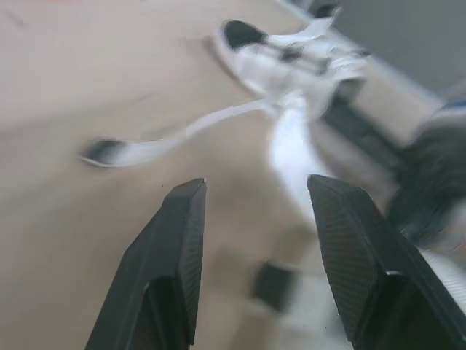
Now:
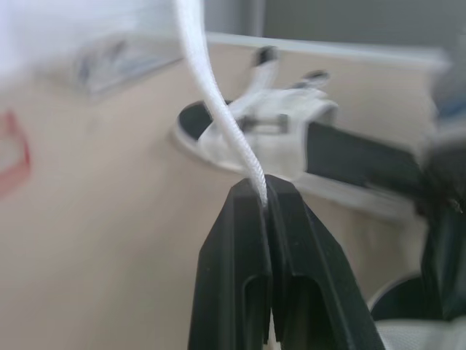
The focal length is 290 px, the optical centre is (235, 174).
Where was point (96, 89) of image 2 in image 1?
out of view
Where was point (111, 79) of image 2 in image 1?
out of view
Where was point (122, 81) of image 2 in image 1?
out of view
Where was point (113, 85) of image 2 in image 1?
out of view
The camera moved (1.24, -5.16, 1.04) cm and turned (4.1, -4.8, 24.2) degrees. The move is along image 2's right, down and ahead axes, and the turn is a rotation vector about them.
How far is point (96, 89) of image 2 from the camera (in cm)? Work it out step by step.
Same point in image 1: out of view, so can't triangulate
Estimated depth ≈ 41.5 cm
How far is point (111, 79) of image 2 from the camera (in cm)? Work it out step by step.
Same point in image 1: out of view, so can't triangulate
Estimated depth ≈ 43.3 cm
